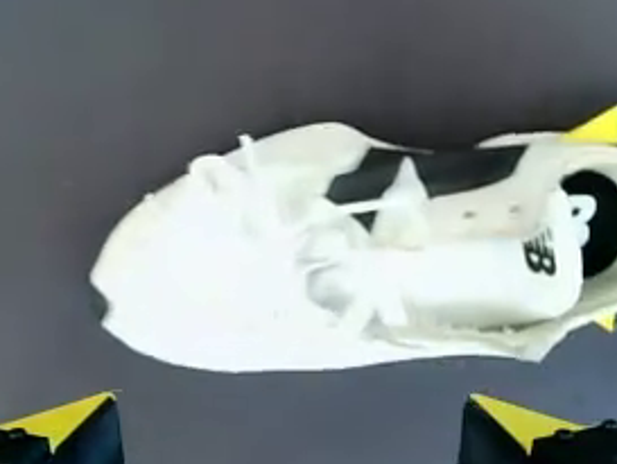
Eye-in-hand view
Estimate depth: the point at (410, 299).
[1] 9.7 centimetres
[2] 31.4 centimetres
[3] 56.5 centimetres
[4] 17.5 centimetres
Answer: [4]
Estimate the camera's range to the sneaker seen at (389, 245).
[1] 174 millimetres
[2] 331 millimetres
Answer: [1]
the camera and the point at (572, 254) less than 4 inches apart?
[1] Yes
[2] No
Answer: [2]
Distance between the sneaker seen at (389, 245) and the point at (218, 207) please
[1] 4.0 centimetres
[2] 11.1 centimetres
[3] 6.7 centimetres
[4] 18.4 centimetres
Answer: [3]
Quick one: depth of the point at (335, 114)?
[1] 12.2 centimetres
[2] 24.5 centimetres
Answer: [2]
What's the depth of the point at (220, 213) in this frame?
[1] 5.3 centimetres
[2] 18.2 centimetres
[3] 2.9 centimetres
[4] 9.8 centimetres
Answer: [2]
